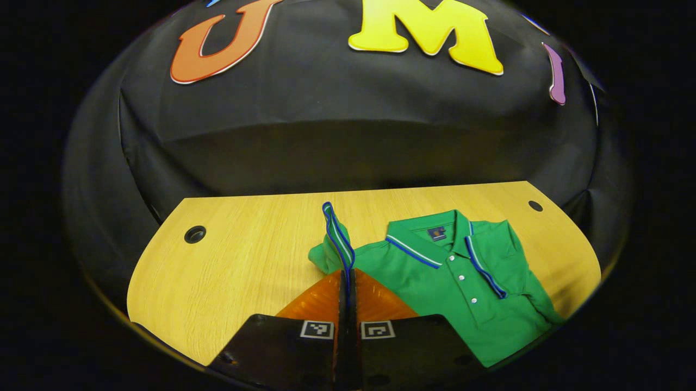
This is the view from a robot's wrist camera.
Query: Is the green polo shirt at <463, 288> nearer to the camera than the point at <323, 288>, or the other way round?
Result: point at <323, 288>
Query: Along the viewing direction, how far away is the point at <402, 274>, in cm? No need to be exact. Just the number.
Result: 22
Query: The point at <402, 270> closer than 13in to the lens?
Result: Yes
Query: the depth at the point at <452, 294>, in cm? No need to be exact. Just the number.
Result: 18
